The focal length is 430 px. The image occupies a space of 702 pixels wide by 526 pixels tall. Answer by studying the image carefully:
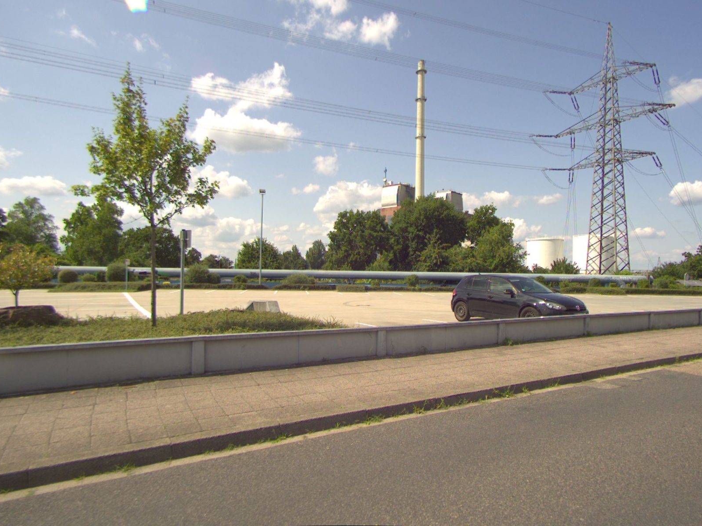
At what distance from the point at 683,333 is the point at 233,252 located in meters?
64.9

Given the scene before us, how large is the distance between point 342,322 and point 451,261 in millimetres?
48943

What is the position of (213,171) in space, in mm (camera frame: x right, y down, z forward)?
(-2460, -1570, 7746)

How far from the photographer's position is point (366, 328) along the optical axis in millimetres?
7250

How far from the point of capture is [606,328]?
10071 millimetres

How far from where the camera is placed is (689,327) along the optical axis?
10995 millimetres

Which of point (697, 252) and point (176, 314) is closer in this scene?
point (176, 314)

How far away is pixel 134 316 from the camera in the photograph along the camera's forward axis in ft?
19.6

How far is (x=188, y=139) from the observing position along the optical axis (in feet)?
24.3

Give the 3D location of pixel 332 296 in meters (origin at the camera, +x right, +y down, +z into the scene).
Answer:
(-0.86, 1.53, 19.95)

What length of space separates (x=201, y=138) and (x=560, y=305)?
9.03 meters

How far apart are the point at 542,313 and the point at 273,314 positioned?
613 centimetres

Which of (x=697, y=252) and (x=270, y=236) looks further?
(x=697, y=252)

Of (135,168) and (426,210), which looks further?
(426,210)

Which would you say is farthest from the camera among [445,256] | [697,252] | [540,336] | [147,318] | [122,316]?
[697,252]

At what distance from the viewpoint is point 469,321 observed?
8587mm

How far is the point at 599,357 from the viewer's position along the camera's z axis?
23.5 feet

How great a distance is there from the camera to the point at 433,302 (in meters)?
18.0

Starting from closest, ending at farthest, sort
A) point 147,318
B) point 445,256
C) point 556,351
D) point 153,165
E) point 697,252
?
point 147,318
point 153,165
point 556,351
point 445,256
point 697,252

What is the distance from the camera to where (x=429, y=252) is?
5504 centimetres

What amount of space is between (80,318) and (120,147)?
2.99 meters

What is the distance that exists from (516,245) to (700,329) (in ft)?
152

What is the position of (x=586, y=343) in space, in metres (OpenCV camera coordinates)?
(4.38, 1.45, 8.03)
